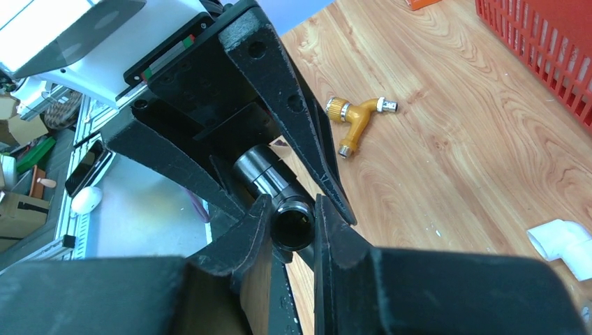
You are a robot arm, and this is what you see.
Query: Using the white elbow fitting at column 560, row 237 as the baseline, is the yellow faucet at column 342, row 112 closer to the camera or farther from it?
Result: farther
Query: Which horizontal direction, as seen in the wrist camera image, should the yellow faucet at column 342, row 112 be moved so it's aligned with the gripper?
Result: left
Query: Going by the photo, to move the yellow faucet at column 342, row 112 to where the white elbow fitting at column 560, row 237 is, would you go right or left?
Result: right
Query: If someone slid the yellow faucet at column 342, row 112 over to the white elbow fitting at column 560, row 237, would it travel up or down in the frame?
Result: down
